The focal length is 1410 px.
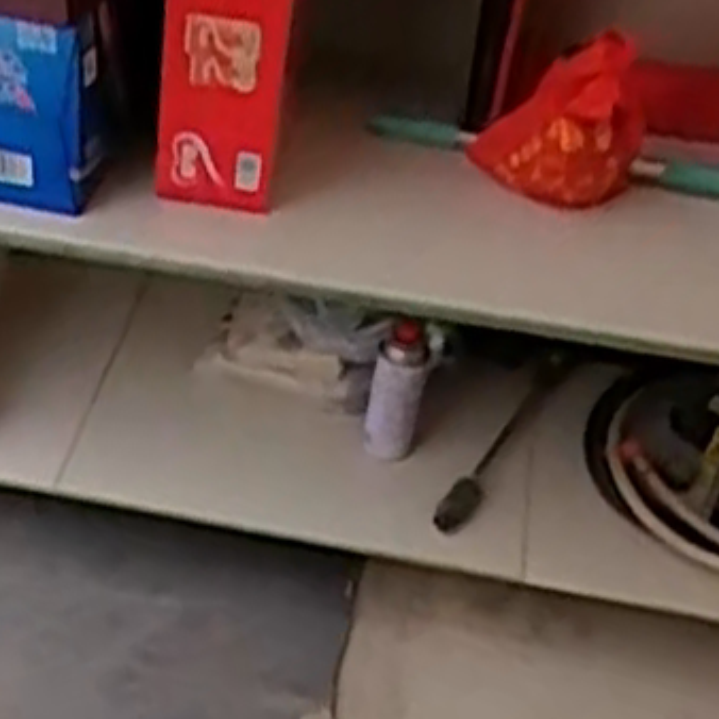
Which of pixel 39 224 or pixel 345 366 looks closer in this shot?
pixel 39 224

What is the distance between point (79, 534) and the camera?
6.079 feet

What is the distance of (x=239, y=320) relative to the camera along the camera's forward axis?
6.598 ft

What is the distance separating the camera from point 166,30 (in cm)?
157.9

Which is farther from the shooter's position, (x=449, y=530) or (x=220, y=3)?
(x=449, y=530)

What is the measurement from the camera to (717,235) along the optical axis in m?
1.933

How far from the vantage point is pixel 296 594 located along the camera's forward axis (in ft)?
6.129

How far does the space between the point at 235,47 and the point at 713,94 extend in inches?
24.83

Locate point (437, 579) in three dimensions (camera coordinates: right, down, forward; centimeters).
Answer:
(10.5, 29.7, 190.3)

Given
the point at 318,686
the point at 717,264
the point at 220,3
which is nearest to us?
the point at 220,3

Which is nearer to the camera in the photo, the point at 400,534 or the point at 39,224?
the point at 39,224

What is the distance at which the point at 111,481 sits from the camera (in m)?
1.875

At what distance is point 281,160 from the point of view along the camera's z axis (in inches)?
66.45

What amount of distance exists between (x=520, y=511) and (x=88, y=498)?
0.578 metres

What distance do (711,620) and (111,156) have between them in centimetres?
96.2

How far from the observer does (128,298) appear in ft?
6.476

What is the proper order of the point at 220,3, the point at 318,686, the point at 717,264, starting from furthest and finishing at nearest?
the point at 717,264
the point at 318,686
the point at 220,3

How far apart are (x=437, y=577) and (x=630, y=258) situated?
48.5 centimetres

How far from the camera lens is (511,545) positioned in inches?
72.96

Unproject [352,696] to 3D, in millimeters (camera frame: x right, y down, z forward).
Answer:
(-7, 423, 1747)

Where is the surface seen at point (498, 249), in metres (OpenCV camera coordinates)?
(0.173, -0.135, 1.846)

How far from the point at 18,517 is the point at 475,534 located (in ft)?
1.992

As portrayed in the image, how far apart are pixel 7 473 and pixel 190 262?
385mm
